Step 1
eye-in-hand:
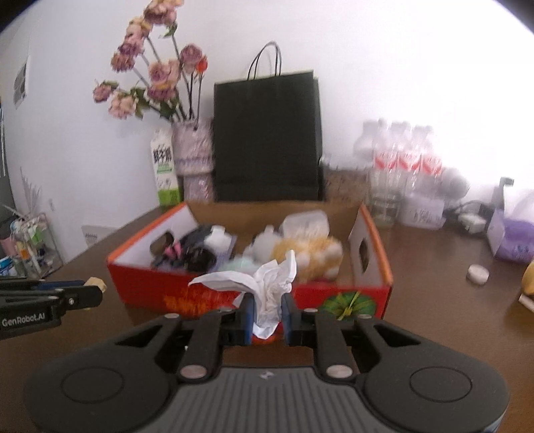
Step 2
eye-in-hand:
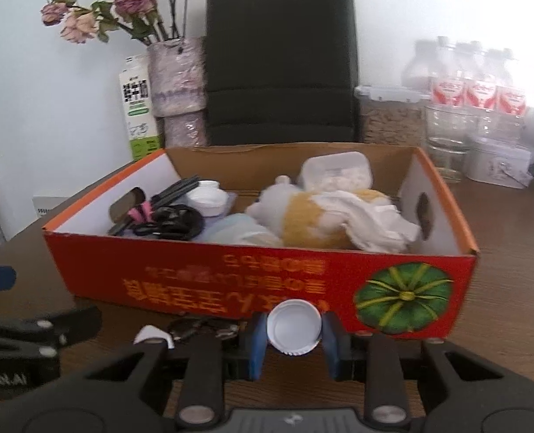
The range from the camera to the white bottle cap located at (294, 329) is 139 mm.
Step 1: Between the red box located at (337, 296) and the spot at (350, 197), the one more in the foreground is the red box located at (337, 296).
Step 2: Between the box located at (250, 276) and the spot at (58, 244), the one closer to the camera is the box located at (250, 276).
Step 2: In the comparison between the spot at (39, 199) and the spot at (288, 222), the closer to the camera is the spot at (288, 222).
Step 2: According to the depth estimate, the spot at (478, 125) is 449 mm from the camera.
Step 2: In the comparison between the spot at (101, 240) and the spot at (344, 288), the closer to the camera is the spot at (344, 288).
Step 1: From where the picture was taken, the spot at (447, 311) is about 247 mm away.
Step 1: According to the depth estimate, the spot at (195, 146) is 583 mm from the camera.
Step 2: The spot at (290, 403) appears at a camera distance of 164 mm.
